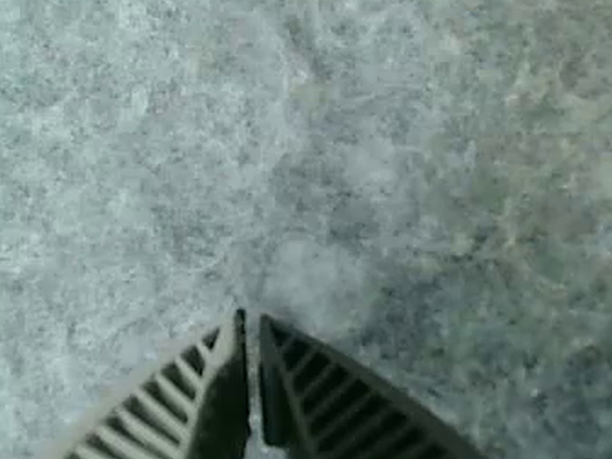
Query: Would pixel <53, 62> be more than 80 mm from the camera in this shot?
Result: Yes.
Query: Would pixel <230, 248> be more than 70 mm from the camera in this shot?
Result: Yes.
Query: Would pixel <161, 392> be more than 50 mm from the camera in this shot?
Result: Yes.
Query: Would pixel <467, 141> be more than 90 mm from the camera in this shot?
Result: Yes.
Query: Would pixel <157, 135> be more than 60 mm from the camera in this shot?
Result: Yes.
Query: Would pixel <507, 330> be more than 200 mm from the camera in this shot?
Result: No.
